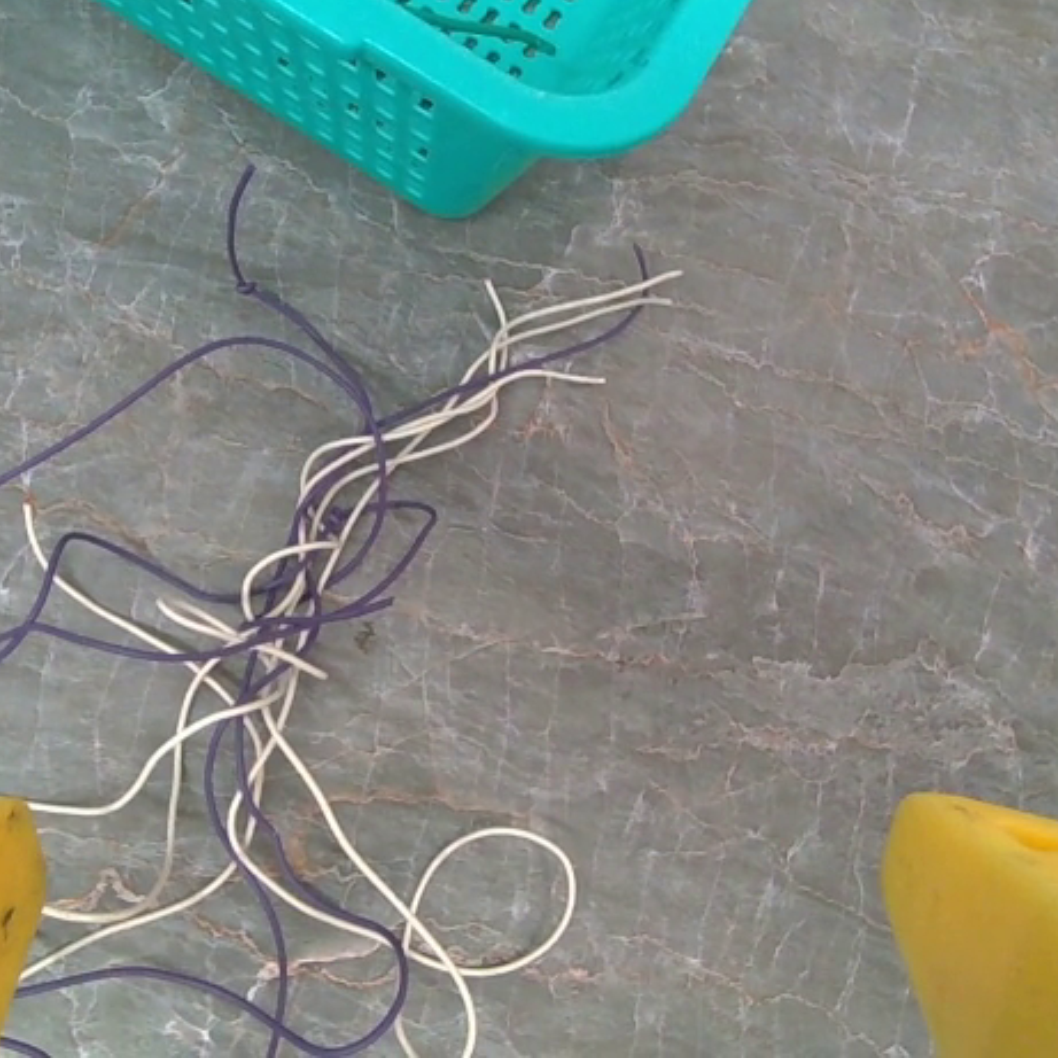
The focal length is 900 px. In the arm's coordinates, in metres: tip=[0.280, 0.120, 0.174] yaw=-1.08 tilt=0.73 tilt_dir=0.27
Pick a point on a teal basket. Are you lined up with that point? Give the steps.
Teal basket: pixel (476, 118)
Where the gripper would land if lowered straight down: (348, 770)
Error right in the picture: about 0.014 m
Error up in the picture: about 0.132 m
Picture right, in the arm's axes = (cos(yaw), sin(yaw)) = (cos(-1.08), sin(-1.08)) = (0.471, -0.882)
Picture up, in the arm's axes = (-sin(yaw), cos(yaw)) = (0.882, 0.471)
Move = error right * picture right + error up * picture up = 0.014 * (0.471, -0.882) + 0.132 * (0.882, 0.471) = (0.123, 0.050) m
New position = tip + move = (0.280, 0.120) + (0.123, 0.050) = (0.403, 0.170) m
Length of the move = sqrt(0.123^2 + 0.050^2) = 0.133 m
Lined up (within 0.02 m)? 0.133 >= 0.02, so no
